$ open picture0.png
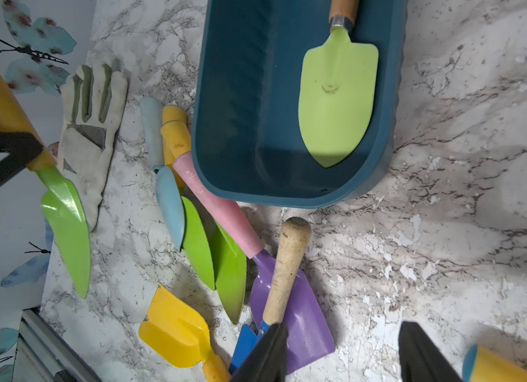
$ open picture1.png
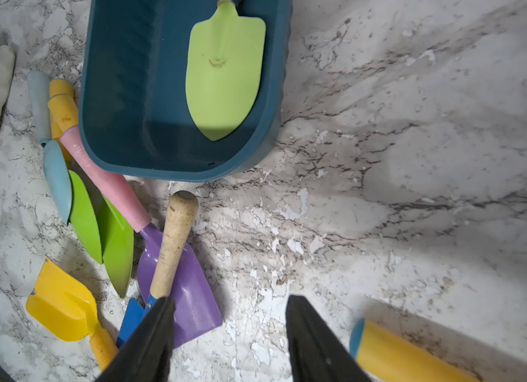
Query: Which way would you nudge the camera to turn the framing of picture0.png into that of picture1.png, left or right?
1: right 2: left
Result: 1
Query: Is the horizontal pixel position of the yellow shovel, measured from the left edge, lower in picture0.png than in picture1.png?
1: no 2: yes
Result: 1
